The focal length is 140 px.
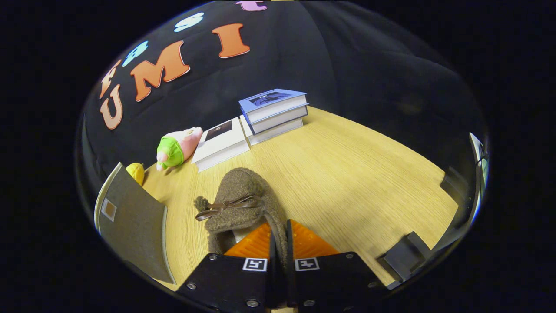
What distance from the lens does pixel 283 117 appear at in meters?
0.345

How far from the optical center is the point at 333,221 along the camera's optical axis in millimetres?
157

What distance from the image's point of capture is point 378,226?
13.0cm

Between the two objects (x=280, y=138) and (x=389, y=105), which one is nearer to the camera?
(x=280, y=138)

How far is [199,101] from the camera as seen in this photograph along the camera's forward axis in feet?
1.833

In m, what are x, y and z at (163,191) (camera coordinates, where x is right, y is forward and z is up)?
(-0.364, 0.315, -0.101)

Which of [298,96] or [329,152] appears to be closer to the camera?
[329,152]

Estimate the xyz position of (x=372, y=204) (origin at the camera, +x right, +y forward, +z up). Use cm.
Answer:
(12.4, 15.9, -6.6)

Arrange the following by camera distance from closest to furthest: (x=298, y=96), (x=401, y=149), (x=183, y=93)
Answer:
(x=401, y=149)
(x=298, y=96)
(x=183, y=93)

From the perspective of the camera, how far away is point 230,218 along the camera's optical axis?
0.398 feet

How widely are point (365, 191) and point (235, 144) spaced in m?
0.305

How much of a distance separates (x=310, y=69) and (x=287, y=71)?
0.127 metres

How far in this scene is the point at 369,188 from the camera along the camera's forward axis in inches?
7.12

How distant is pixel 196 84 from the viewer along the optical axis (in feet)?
1.635

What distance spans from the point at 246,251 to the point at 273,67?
0.821 metres

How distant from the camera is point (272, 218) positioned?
12.7 centimetres

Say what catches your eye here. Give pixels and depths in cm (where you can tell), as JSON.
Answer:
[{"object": "flat white book", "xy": [221, 143], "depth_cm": 36.2}, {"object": "grey panel", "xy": [130, 225]}, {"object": "wooden table", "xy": [355, 183], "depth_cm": 19.6}, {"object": "fuzzy brown slipper", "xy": [241, 200], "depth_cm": 14.2}, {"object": "plush toy", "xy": [178, 150], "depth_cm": 36.7}]

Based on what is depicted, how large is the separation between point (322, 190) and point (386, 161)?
0.140m
